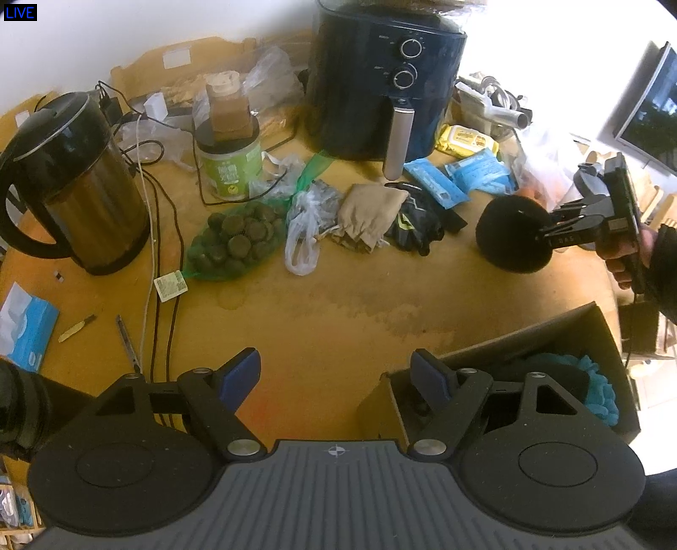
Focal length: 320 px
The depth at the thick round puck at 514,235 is 39 cm.
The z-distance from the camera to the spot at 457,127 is 60 cm.
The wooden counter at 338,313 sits 42 cm from the camera.
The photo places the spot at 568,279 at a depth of 49 cm.
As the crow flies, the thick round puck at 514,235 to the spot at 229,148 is 42 cm.
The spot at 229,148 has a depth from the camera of 40 cm.
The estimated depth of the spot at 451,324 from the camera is 42 cm.
